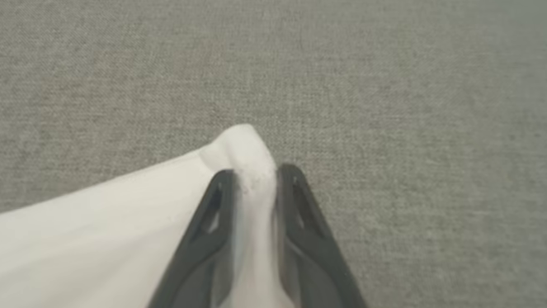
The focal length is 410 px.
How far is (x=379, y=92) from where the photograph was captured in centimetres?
14.6

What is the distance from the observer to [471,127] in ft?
0.45

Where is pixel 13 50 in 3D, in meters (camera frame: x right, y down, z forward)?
(-0.108, -0.043, 0.160)

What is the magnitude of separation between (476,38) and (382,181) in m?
0.08

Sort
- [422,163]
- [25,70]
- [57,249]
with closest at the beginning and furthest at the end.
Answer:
[57,249], [422,163], [25,70]

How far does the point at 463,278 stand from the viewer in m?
0.11

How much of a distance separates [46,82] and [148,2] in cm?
5.9

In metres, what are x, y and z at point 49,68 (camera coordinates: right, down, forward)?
(-0.089, -0.033, 0.154)

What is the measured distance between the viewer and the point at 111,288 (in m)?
0.10

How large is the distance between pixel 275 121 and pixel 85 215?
6.5 centimetres

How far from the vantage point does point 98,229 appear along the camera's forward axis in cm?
11.0

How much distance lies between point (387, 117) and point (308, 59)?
0.126 feet

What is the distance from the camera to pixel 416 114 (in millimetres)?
140

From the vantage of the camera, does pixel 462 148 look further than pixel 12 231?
Yes

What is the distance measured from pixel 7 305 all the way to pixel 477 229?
4.86 inches

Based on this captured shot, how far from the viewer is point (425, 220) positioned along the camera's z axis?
0.12m

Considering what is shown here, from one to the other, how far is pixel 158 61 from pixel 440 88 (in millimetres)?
106

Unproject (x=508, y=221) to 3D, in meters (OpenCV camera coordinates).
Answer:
(0.066, 0.019, 0.120)

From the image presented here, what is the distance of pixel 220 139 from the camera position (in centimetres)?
12.6

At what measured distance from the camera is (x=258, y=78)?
15.0 centimetres

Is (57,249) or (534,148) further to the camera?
(534,148)

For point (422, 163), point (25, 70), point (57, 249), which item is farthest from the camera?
point (25, 70)

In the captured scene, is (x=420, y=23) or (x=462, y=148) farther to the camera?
(x=420, y=23)
